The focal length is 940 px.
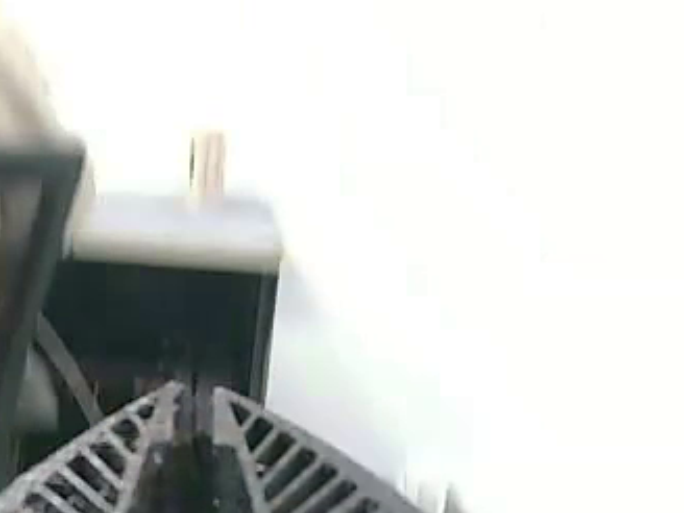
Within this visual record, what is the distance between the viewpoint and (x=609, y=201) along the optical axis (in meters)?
1.08

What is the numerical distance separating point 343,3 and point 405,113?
162mm

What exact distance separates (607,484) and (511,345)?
0.620 feet

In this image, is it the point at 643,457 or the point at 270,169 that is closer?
the point at 643,457

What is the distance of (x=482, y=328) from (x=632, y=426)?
0.21 metres

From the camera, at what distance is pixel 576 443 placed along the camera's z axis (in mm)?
1098

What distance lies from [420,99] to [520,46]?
0.440 ft

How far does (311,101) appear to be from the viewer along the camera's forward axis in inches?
48.52

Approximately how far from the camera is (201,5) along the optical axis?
1.25m

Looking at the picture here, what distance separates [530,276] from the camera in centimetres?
113.8

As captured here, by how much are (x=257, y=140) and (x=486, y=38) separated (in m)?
0.33

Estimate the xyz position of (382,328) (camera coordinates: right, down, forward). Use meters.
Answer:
(0.053, 0.094, 1.246)

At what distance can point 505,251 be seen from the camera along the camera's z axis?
1154 millimetres

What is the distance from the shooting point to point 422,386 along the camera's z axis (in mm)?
1229

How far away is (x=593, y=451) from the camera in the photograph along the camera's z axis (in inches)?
42.63

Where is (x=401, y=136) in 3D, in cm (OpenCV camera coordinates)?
(7.4, -15.1, 119.9)

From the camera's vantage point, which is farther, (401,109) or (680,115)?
(401,109)

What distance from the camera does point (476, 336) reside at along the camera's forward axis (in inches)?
46.61

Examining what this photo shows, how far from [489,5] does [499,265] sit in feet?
1.01

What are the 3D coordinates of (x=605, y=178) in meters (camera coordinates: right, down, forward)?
(0.291, -0.087, 1.082)
